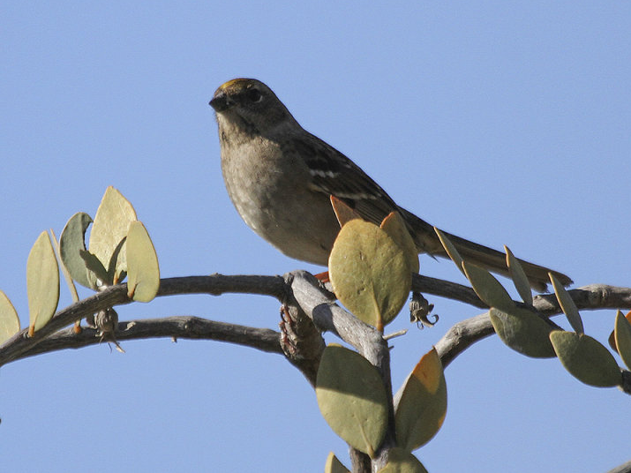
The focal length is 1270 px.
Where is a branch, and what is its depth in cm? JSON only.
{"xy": [161, 329], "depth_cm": 55.3}
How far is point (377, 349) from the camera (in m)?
0.417
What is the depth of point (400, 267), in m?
0.429
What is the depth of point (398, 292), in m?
0.426
